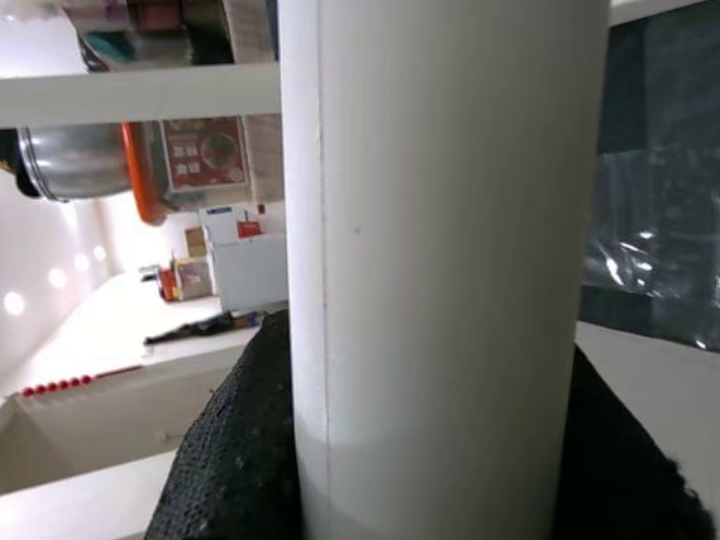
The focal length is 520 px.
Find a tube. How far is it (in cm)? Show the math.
Location: (444, 263)
Opposite edges: (289, 275), (578, 275)
Apparent span = 578 − 289 = 289 px
True span ≈ 3.3 cm
Distance = focal length × true span / apparent span = 520 × 3.3 / 289 = 5.9 cm
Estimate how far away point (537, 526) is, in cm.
6.0
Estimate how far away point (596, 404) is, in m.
0.067
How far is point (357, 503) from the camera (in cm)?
5.7
